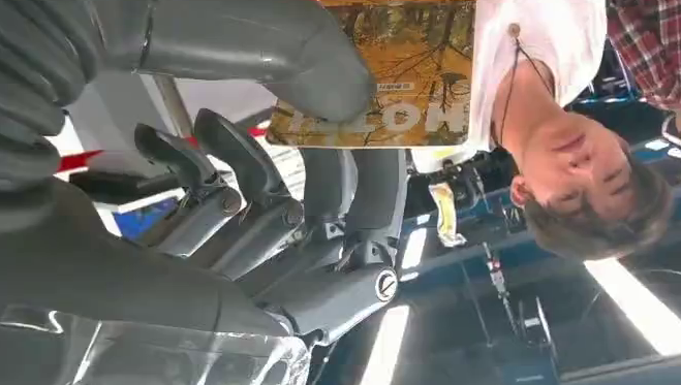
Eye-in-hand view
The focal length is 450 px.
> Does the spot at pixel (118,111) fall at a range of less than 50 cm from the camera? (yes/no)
no
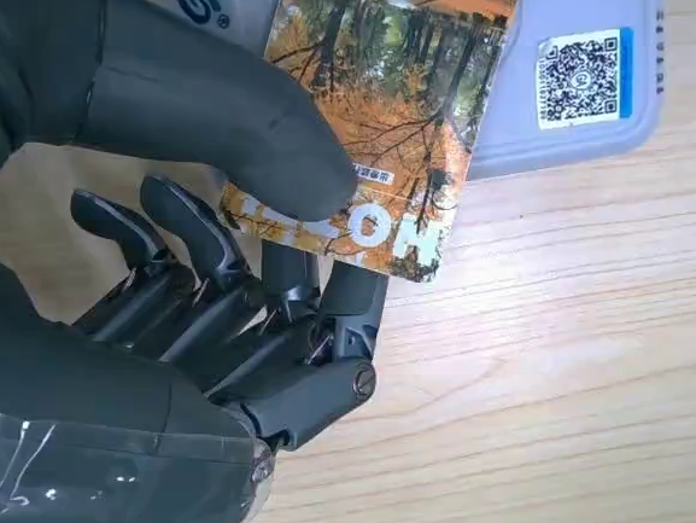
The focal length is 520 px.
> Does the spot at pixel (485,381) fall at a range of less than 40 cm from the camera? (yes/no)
yes
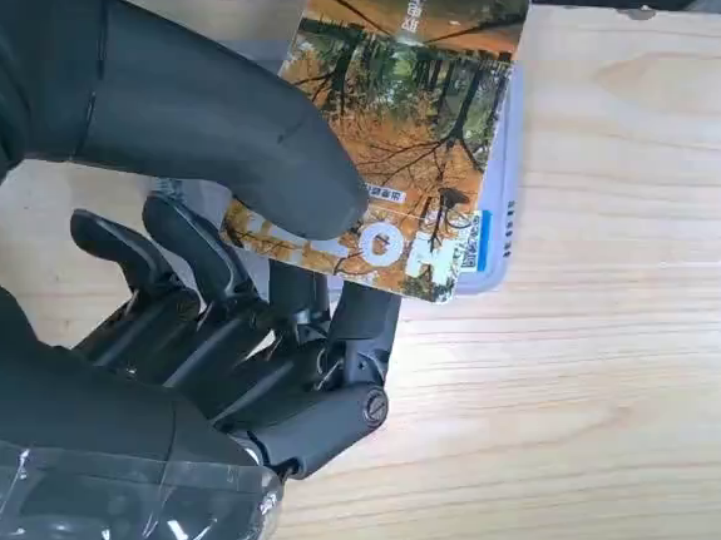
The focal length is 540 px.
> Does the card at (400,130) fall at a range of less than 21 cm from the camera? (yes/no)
yes
